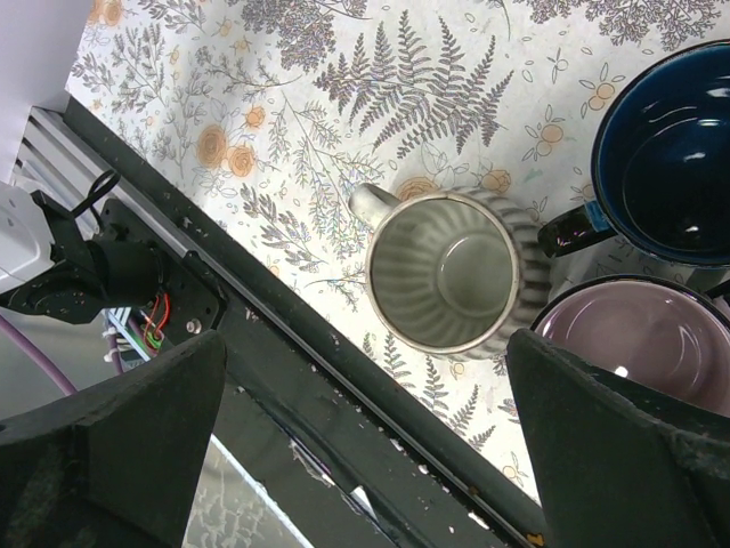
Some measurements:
Query: If a person has spotted the ribbed grey mug, is looking leftward in the picture the right advice for finding the navy cup? Format: JSON
Result: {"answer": "no"}
Query: To wedge a folded napkin into the gap between the ribbed grey mug and the navy cup, which side of the navy cup should it go against, from the camera's view: right or left? Format: JSON
Result: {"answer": "left"}
Query: Turn the image a quarter turn counterclockwise. Which of the ribbed grey mug or the navy cup would then be further right? Format: JSON
Result: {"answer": "the ribbed grey mug"}
